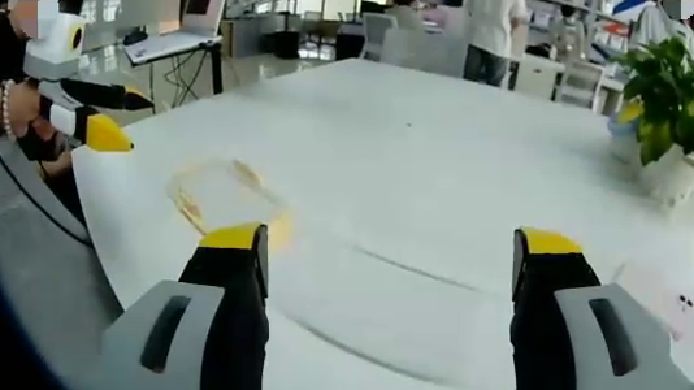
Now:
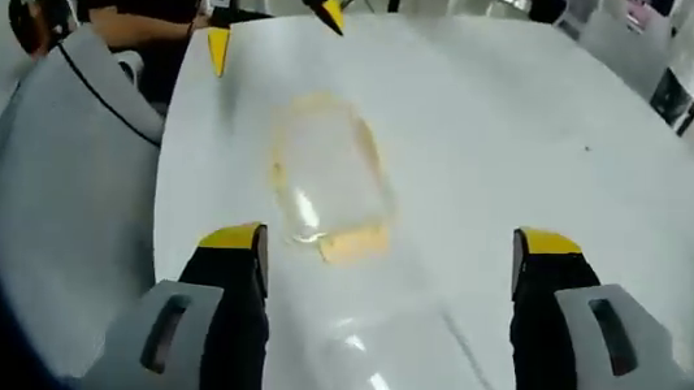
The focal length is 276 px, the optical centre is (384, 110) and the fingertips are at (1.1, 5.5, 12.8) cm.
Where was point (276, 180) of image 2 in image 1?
[195, 219]
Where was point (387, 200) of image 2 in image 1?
[278, 204]
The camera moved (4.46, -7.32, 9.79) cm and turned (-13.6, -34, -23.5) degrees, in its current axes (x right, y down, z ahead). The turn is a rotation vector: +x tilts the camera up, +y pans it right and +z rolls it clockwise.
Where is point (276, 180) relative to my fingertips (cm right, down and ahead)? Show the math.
Match in image 1: (195, 219)
Lens distortion: too large to triangulate
Estimated depth: about 24.8 cm
Right of the camera: about -10.6 cm
Down from the camera: about 6.8 cm
Offset = (right, down, depth) - fingertips = (-10.6, 6.8, 24.8) - (1.1, 5.5, 12.8) = (-11.7, 1.3, 12.0) cm
Between the fingers? no
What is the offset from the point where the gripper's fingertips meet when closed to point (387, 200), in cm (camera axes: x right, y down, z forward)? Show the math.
Match in image 1: (278, 204)
Lens distortion: significant, but it mostly cancels in the depth
Without the rotation = (278, 204) rotated by (13.6, 34, 23.5) degrees = (432, 119)
Shift in y = 119 - 200 = -81 px
Pixels from centre = 119 - 110 = 9 px
Depth = (focal length * move down - pixels from centre * move ahead) / shift = (276 * (-7.32) - 9 * 9.79) / (-81) = (-2020.32 - 88.11) / (-81) = -2108.43 / (-81) = 26.0 cm
Right of the camera: about 0.3 cm
Down from the camera: about 8.9 cm
Offset = (right, down, depth) - fingertips = (0.3, 8.9, 26.0) - (1.1, 5.5, 12.8) = (-0.8, 3.4, 13.2) cm
Between the fingers? no
